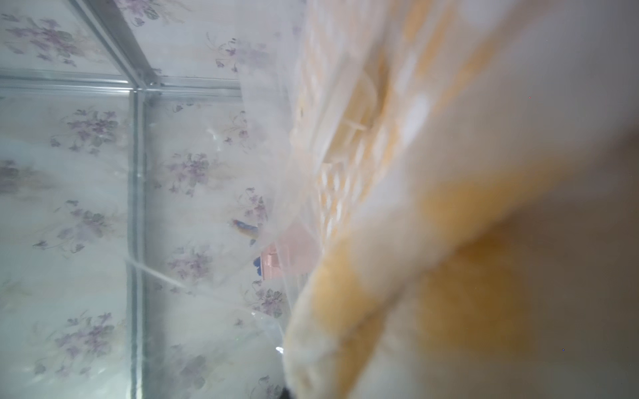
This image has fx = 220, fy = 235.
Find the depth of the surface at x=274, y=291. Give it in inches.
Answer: 23.0 inches or so.
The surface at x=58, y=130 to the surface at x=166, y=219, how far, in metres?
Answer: Close to 0.314 metres.
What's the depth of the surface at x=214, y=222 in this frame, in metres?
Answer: 0.580 metres or so.
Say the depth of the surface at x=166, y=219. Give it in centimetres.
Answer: The depth is 55.2 centimetres.
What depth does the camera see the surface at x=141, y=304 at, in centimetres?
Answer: Looks like 47.5 centimetres.
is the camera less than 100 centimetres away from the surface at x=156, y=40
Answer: Yes
